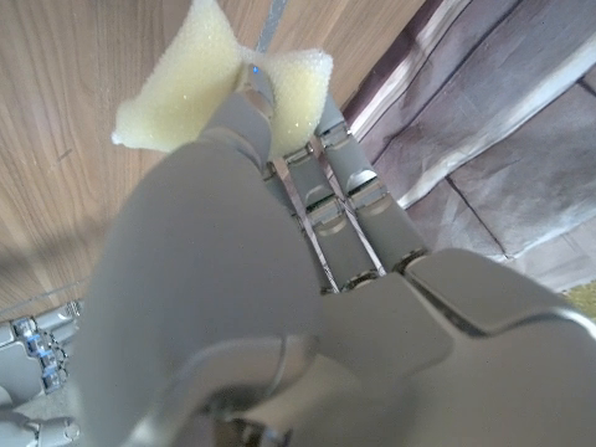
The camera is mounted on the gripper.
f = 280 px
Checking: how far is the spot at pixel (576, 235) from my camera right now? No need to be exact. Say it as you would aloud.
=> thirty-five centimetres
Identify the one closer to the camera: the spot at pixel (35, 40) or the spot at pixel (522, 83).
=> the spot at pixel (35, 40)
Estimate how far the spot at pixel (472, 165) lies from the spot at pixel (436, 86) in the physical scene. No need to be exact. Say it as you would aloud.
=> thirteen centimetres
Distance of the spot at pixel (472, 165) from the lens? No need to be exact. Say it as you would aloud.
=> forty-four centimetres
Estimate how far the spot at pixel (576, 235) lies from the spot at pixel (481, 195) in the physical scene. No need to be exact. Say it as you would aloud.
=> twelve centimetres
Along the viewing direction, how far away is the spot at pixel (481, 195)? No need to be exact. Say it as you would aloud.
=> forty-three centimetres
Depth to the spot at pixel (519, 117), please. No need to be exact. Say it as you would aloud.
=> forty-one centimetres
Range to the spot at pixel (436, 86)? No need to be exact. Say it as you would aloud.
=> forty-six centimetres
